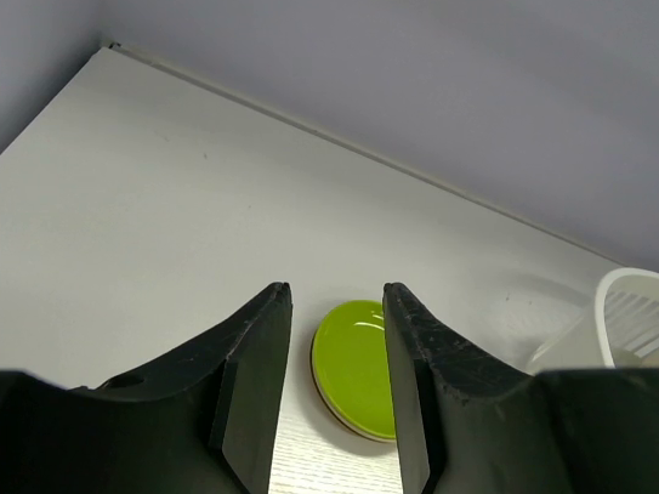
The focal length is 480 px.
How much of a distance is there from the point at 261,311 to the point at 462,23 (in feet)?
2.076

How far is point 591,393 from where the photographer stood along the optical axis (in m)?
0.032

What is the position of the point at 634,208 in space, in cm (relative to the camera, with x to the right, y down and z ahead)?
(55.4, -7.1, 82.7)

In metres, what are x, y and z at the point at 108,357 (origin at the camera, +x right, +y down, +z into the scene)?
(-0.187, 0.094, 0.412)

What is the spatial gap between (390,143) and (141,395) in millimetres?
743

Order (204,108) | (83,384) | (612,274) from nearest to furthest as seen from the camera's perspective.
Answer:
(83,384)
(612,274)
(204,108)

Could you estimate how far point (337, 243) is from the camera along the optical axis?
60.8 cm

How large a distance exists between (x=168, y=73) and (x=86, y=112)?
0.152 meters

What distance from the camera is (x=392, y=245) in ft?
2.132

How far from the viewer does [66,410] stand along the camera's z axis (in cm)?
4.2

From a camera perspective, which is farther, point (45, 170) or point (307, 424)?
point (45, 170)

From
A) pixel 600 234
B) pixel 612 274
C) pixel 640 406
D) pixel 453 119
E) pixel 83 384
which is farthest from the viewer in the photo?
pixel 600 234

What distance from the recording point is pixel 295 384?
46.5 centimetres

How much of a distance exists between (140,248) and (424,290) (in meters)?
0.346

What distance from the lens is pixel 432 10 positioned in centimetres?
61.7

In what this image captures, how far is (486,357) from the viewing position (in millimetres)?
85

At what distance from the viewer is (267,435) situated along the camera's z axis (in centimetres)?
11.3

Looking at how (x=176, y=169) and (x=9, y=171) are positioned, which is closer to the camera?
(x=9, y=171)

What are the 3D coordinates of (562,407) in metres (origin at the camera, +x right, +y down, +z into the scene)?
(0.016, 0.011, 0.032)

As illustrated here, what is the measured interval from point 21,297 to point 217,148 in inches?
11.68

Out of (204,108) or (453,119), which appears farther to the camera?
(453,119)

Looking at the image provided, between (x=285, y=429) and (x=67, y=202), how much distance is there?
0.312 m

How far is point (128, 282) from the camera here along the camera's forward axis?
46.1cm
